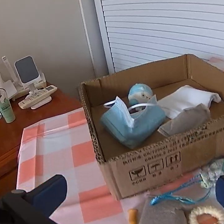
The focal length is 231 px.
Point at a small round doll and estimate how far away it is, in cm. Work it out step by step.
Location: (141, 94)
Edges: (127, 96), (152, 91)
Span in pixels = sqrt((152 - 127)^2 + (96 - 91)^2) = 25 px
Actual span ≈ 4.5 cm
Depth = focal length * actual span / span in pixels = 231 * 4.5 / 25 = 41.6 cm
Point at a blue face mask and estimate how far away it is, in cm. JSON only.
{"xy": [133, 123], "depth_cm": 31.6}
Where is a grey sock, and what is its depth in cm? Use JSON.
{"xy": [184, 122], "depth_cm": 31.5}
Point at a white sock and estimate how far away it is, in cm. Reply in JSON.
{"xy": [190, 98], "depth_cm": 42.0}
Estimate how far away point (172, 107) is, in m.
0.406
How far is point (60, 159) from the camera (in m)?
0.377
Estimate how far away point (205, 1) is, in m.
0.551
